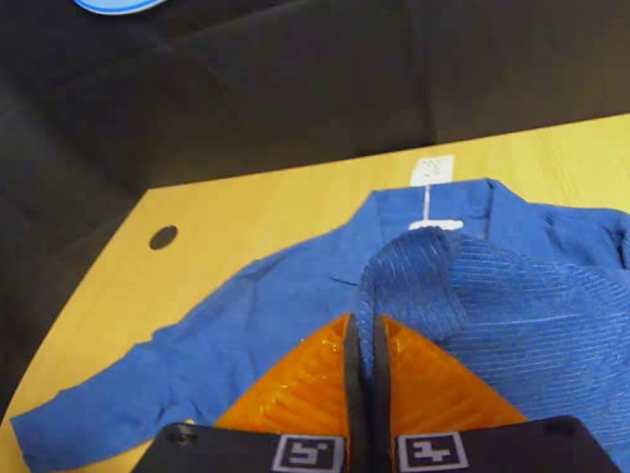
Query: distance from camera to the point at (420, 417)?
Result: 8.9cm.
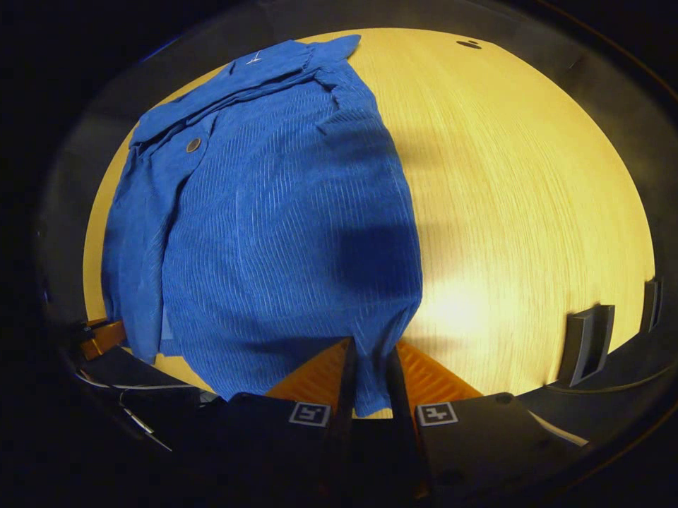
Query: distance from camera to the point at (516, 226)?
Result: 11.8cm.
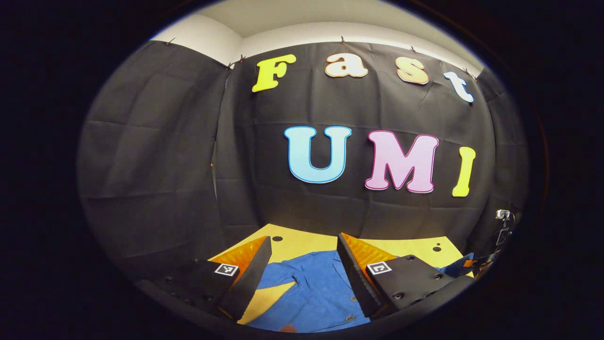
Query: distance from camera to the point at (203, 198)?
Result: 76.1cm.
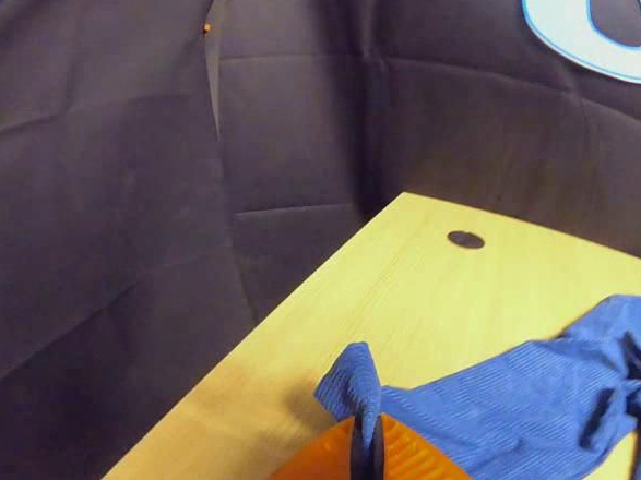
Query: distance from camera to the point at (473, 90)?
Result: 44.7cm.
